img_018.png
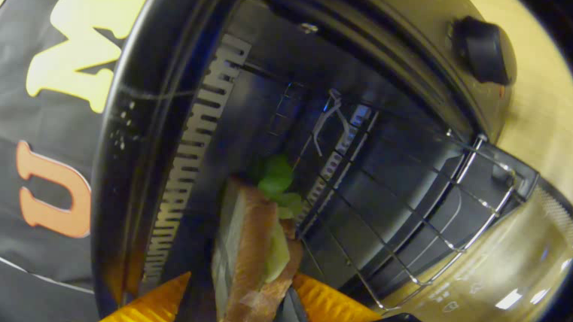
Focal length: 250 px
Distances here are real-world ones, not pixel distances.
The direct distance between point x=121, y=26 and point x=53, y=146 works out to 15.8 inches.
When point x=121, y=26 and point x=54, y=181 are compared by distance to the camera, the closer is point x=121, y=26.
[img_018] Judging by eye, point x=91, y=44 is 15.0 inches from the camera.
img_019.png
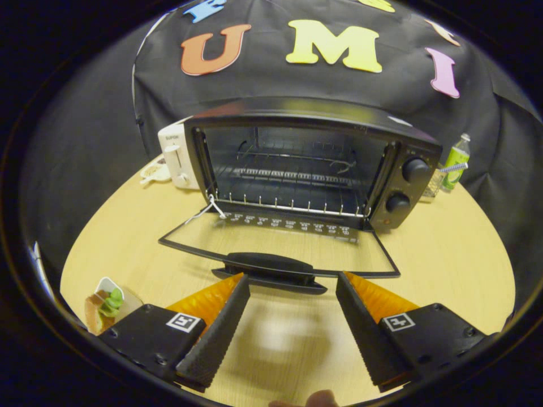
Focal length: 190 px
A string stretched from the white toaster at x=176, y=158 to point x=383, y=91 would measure 27.1 inches.
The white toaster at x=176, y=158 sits 12.8 inches from the camera.
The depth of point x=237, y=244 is 10.6 inches.
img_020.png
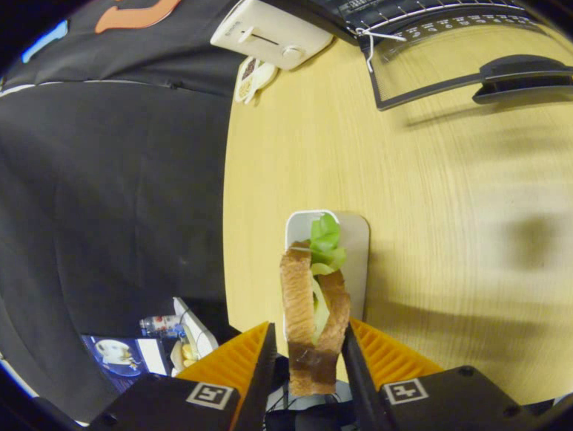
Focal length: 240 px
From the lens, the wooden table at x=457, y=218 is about 6.1 inches away.
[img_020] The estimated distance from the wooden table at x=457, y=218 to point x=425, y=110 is 4.6 inches.
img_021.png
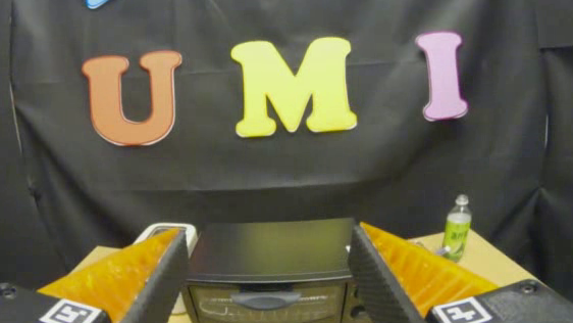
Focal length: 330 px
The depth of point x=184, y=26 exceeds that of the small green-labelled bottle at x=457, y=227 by 7.8 inches.
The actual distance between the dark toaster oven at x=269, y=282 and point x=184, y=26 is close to 32.6 inches.
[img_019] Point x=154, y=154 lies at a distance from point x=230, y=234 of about 31.1 inches.
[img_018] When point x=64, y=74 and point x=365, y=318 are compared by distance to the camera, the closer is point x=365, y=318.
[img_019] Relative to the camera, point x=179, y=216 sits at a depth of 13.0 inches.
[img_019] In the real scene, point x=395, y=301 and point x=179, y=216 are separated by 14.1 inches, point to point.
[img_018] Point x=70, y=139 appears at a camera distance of 17.4 inches.
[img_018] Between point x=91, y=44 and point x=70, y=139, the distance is 11.3 inches.
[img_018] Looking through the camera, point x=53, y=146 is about 16.9 inches away.
